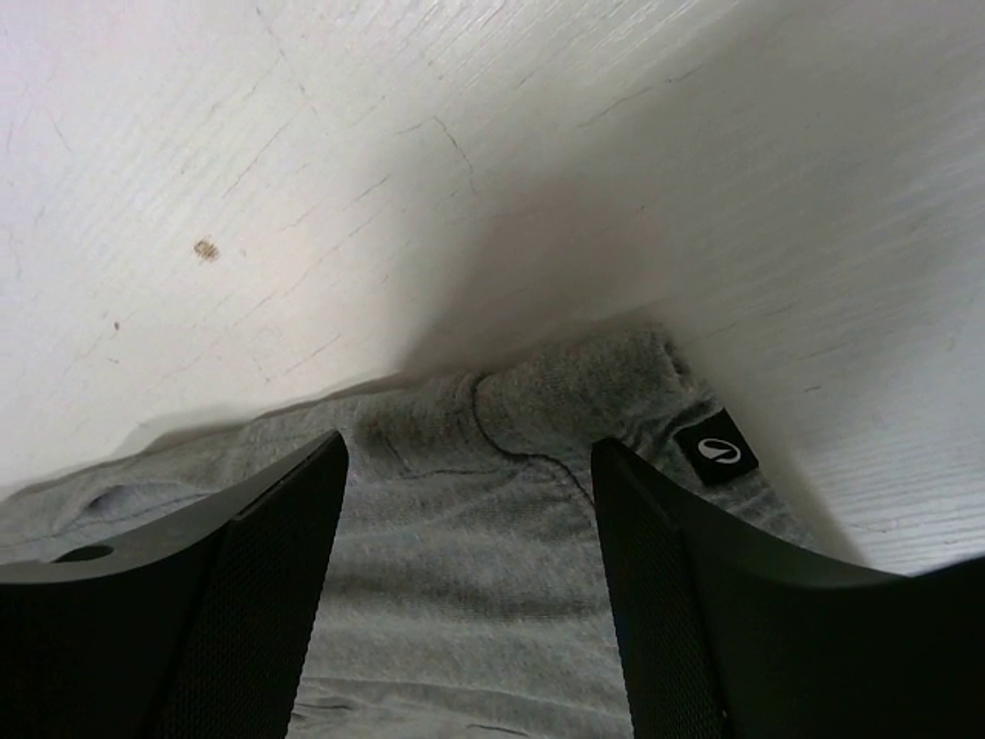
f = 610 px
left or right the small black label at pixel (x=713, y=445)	Right
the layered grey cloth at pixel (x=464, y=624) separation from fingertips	84 mm
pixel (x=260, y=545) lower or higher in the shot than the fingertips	Lower
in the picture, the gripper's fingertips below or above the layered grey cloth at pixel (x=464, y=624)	Above
